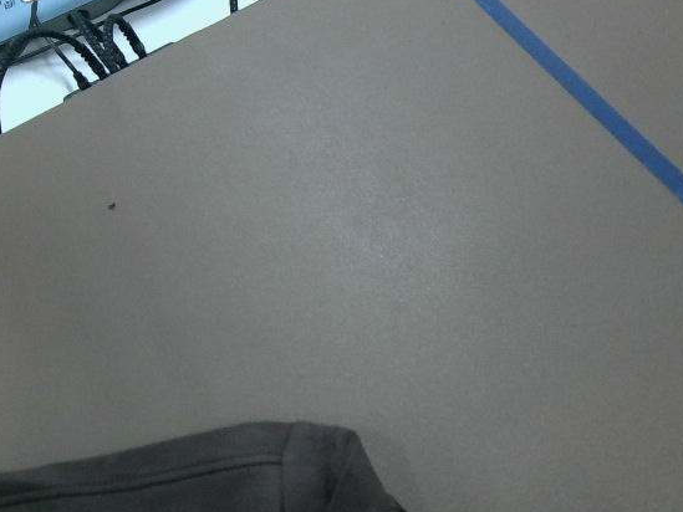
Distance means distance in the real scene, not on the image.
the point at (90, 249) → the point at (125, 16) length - 27.8 centimeters
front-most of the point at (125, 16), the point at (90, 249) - the point at (90, 249)
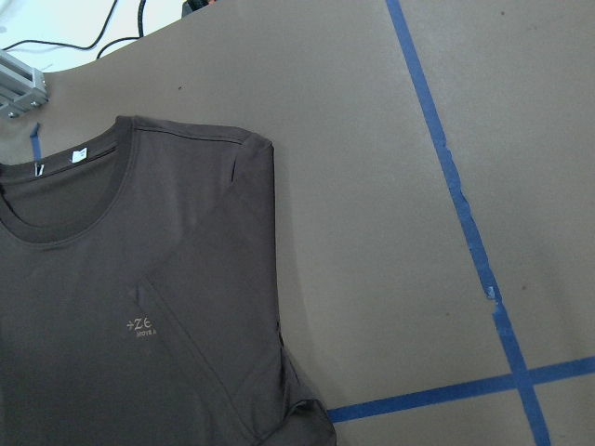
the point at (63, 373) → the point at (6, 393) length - 7.2 centimeters
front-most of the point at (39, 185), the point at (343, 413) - the point at (343, 413)
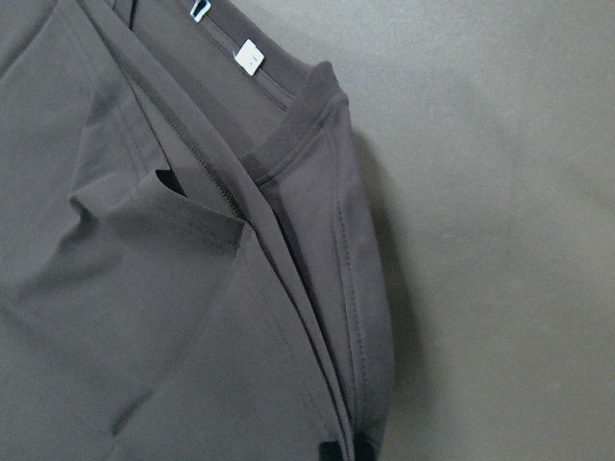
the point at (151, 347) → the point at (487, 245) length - 19.5 centimeters
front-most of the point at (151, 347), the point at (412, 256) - the point at (412, 256)
